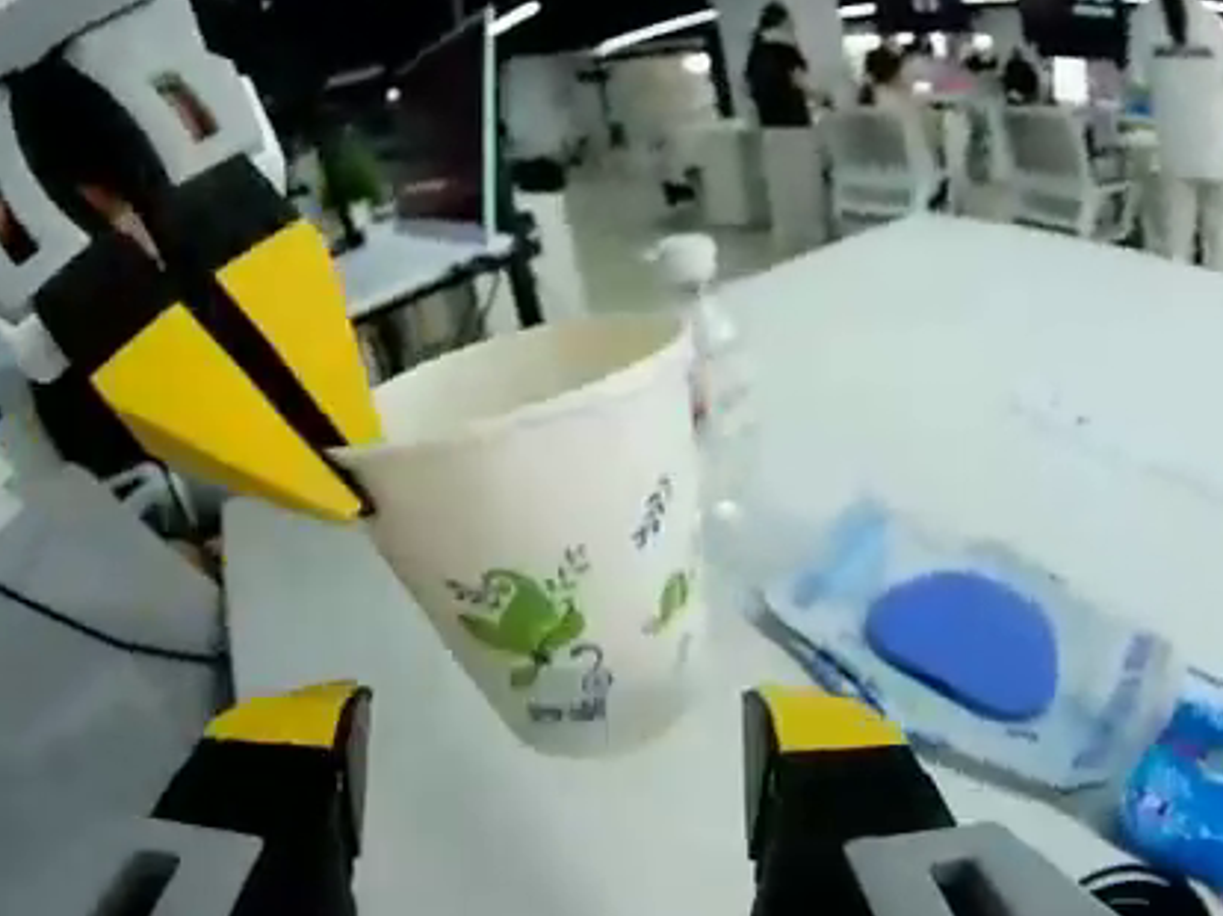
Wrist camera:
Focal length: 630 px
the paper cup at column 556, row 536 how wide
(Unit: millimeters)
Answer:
57 millimeters
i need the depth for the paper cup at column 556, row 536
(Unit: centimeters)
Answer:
9.2 centimeters
